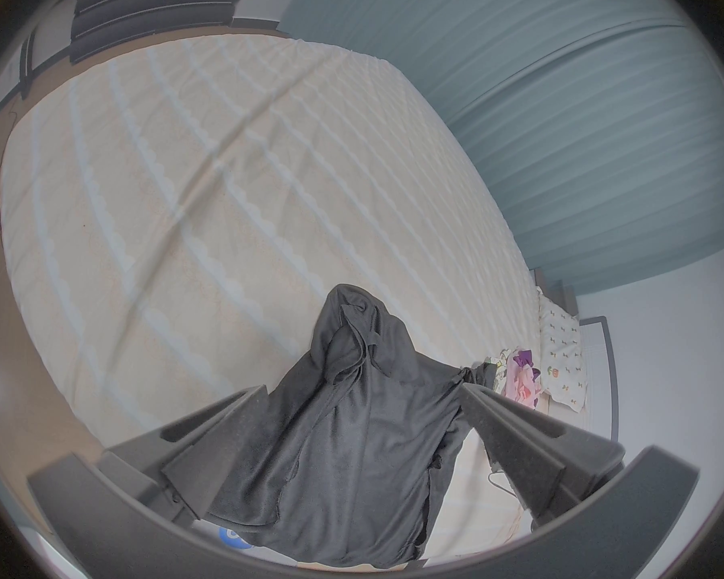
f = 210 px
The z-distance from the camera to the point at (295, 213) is 25.3 centimetres.
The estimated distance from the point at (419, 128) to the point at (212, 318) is 79.8 centimetres.
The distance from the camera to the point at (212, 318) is 17.4 centimetres.
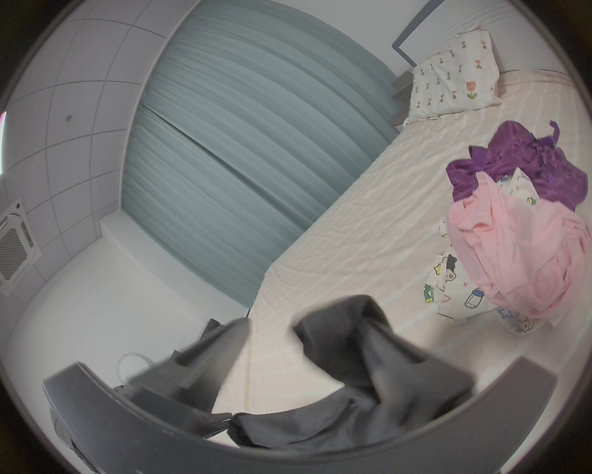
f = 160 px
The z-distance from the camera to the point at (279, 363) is 45.8 centimetres.
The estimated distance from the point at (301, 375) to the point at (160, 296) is 263.4 centimetres.
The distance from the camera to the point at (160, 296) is 189.6 centimetres.
